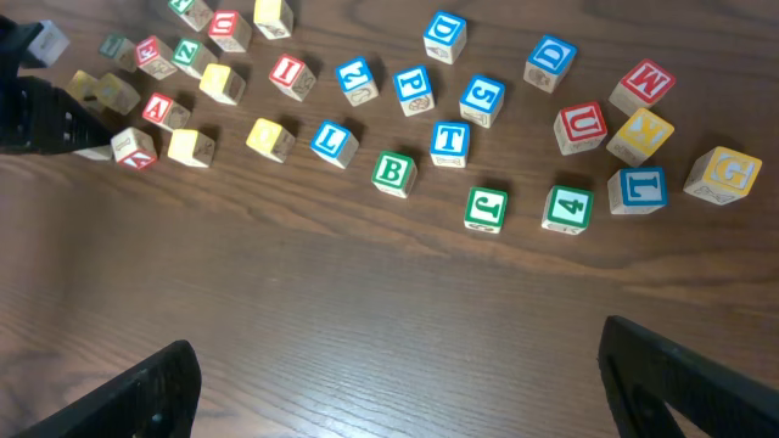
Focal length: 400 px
**Along the approach axis only, how far from the fingertips to the green cube located at column 485, row 208?
A) 69.6 cm
B) 32.5 cm
C) 47.5 cm
D) 22.2 cm**
D

**In the left-right direction, how far is the green cube located at column 485, row 208 from the fingers?
A) left: 7.9 cm
B) right: 7.9 cm**
B

